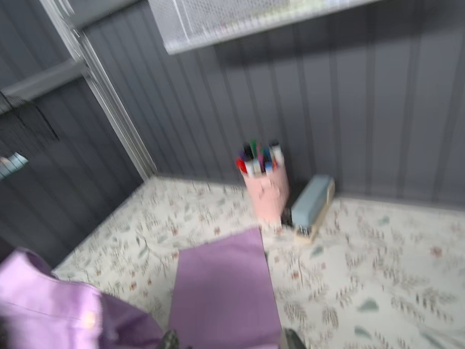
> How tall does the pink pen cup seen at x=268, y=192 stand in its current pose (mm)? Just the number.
108
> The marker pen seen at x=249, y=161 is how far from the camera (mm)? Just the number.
508
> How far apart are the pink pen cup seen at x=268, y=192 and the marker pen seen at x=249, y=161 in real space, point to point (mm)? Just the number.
72
